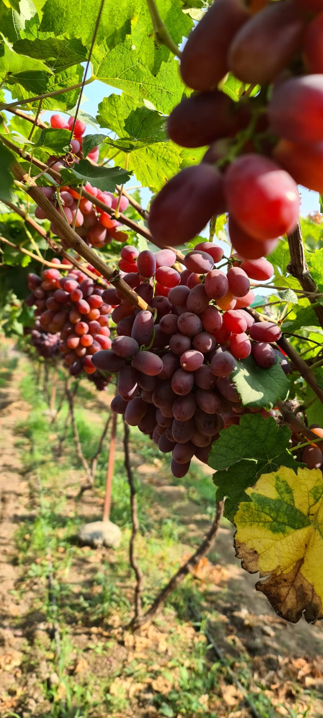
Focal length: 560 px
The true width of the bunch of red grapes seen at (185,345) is 15 centimeters.
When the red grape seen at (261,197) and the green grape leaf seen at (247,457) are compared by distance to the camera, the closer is the red grape.
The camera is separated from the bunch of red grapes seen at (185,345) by 46 centimeters.
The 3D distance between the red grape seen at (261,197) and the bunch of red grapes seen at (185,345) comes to 27 centimeters.
